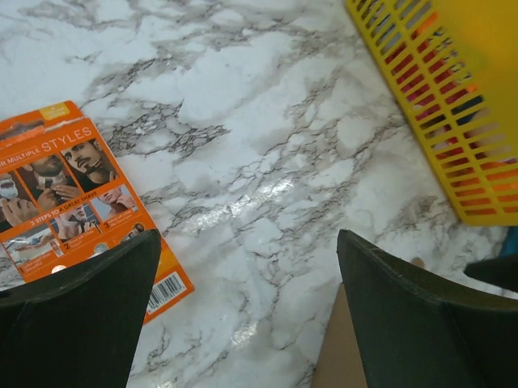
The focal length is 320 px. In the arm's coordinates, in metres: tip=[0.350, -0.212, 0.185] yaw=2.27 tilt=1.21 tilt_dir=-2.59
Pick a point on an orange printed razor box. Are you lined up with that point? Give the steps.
Orange printed razor box: pixel (70, 206)
Going straight down, the gripper lands at: (189, 267)
Gap right in the picture ~ -0.101 m
Gap up in the picture ~ 0.042 m
Picture right, in the arm's axes = (cos(yaw), sin(yaw)) = (cos(2.27), sin(2.27)) = (-0.644, 0.765)
Picture up, in the arm's axes = (-sin(yaw), cos(yaw)) = (-0.765, -0.644)
Move = gap right * picture right + gap up * picture up = -0.101 * (-0.644, 0.765) + 0.042 * (-0.765, -0.644) = (0.033, -0.104) m
New position = tip + move = (0.350, -0.212) + (0.033, -0.104) = (0.383, -0.316) m
Distance to move = sqrt(0.033**2 + (-0.104)**2) = 0.109 m
Lined up (within 0.02 m)? 0.109 >= 0.02, so no
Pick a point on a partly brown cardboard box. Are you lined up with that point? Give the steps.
Partly brown cardboard box: pixel (338, 369)
Going straight down, the gripper lands at: (189, 267)
Gap right in the picture ~ 0.160 m
Gap up in the picture ~ -0.098 m
Picture right, in the arm's axes = (cos(yaw), sin(yaw)) = (cos(2.27), sin(2.27)) = (-0.644, 0.765)
Picture up, in the arm's axes = (-sin(yaw), cos(yaw)) = (-0.765, -0.644)
Move = gap right * picture right + gap up * picture up = 0.160 * (-0.644, 0.765) + (-0.098) * (-0.765, -0.644) = (-0.028, 0.186) m
New position = tip + move = (0.350, -0.212) + (-0.028, 0.186) = (0.322, -0.026) m
Distance to move = sqrt((-0.028)**2 + 0.186**2) = 0.188 m
Lined up (within 0.02 m)? 0.188 >= 0.02, so no
